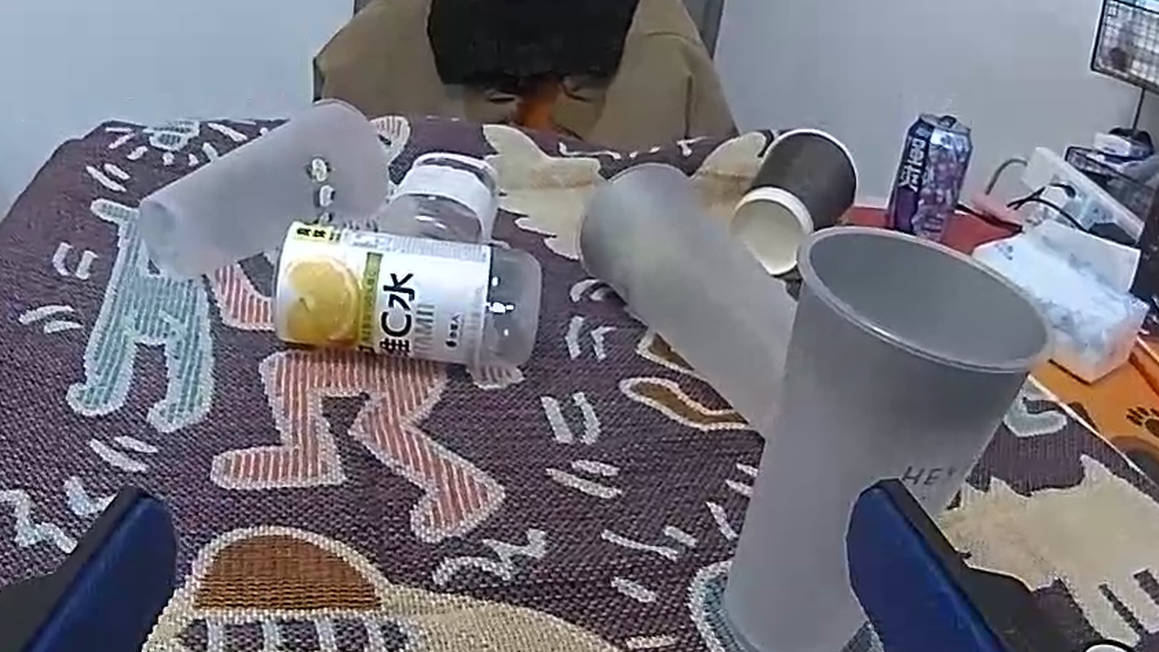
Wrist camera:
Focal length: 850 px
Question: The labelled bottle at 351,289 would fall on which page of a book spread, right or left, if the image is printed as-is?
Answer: left

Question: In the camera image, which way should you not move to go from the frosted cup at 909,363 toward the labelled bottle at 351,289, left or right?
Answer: right

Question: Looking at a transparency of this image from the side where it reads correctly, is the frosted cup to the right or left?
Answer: right

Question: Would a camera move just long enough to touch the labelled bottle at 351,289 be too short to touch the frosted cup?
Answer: no

